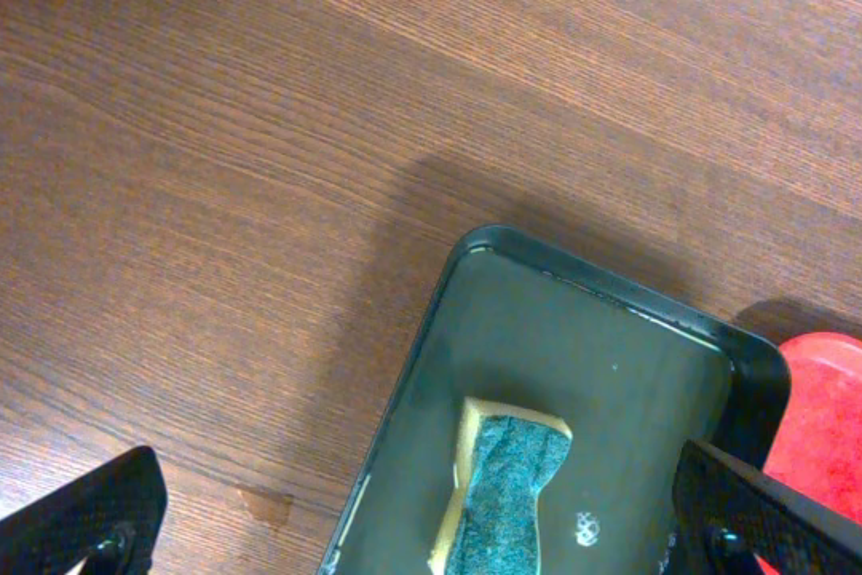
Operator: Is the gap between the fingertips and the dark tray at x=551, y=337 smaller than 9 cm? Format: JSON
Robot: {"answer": false}
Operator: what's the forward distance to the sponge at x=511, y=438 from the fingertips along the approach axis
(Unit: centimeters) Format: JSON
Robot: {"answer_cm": 13.1}
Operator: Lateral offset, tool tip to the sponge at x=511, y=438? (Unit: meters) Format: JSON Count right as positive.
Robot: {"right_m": 0.045}
